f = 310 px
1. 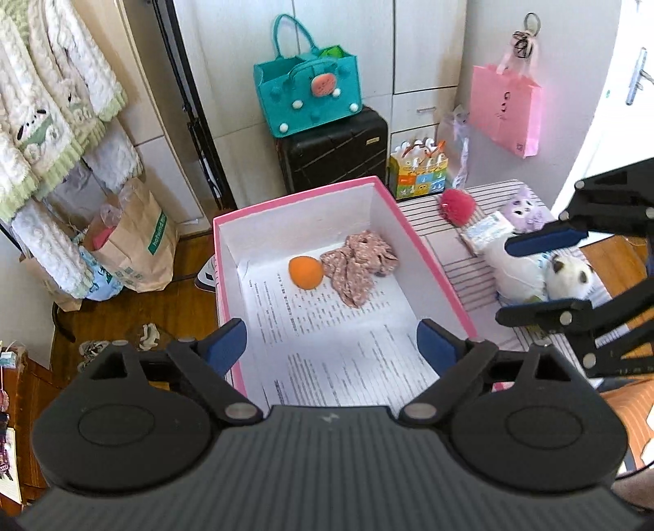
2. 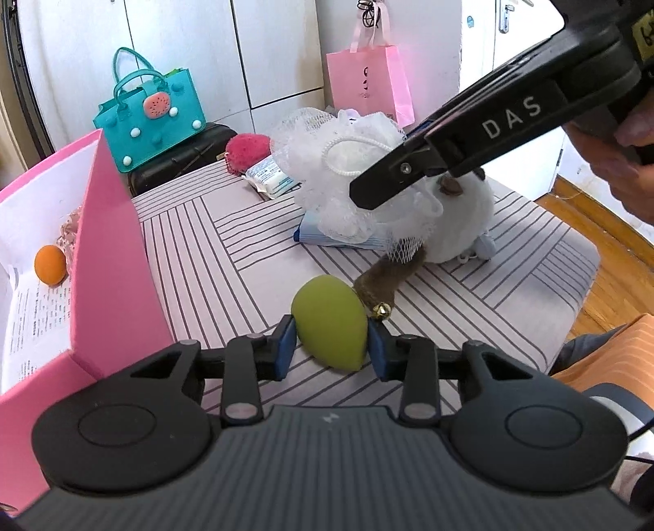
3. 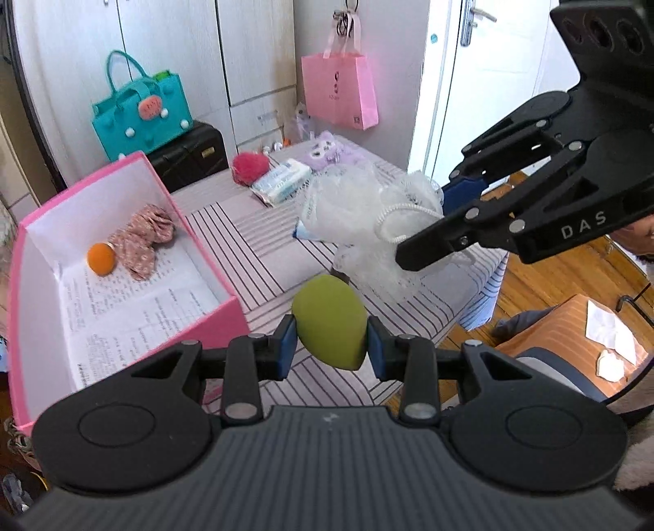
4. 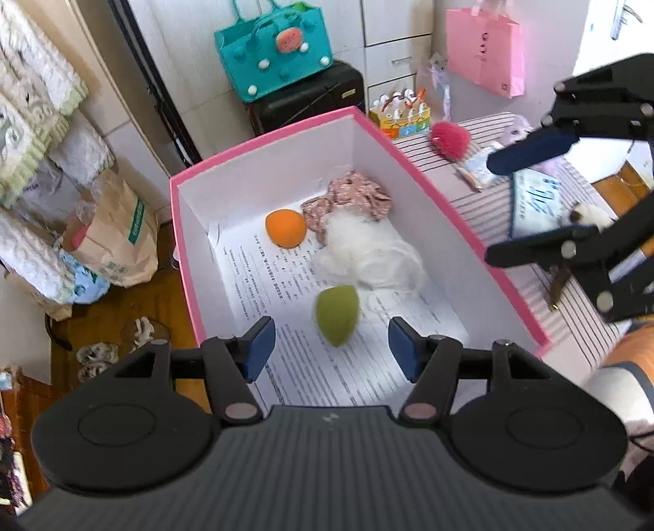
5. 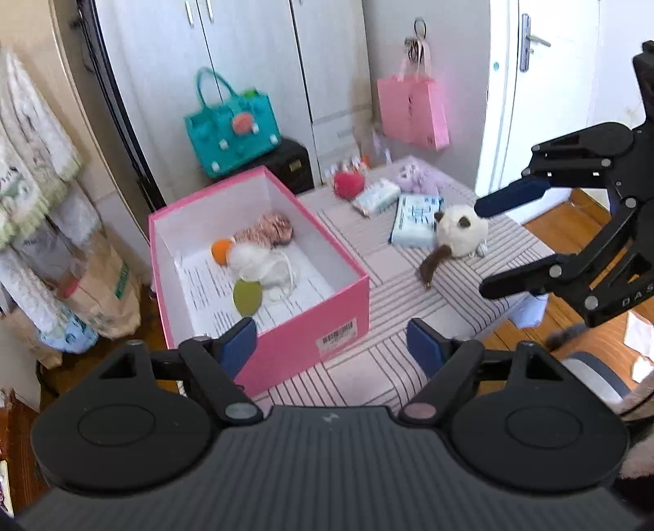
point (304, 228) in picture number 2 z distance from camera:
9in
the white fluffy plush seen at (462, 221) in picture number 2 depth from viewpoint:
7in
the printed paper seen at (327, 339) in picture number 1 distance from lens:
14in
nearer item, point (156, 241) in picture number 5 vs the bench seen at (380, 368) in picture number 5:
the bench seen at (380, 368) in picture number 5
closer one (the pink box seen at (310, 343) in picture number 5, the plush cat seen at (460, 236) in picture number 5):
the pink box
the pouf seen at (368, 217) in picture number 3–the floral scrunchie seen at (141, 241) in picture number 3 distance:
11in
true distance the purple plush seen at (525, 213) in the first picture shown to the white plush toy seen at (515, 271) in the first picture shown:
6in
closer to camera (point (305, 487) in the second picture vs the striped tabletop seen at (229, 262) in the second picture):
point (305, 487) in the second picture
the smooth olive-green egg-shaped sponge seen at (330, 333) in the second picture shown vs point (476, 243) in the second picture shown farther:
point (476, 243) in the second picture shown
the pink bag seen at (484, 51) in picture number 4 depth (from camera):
29in
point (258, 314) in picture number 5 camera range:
16in
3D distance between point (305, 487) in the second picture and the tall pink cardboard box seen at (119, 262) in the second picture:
6in
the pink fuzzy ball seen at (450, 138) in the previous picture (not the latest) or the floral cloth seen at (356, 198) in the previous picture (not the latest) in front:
the floral cloth
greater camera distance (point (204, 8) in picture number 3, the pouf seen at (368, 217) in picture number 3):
point (204, 8) in picture number 3
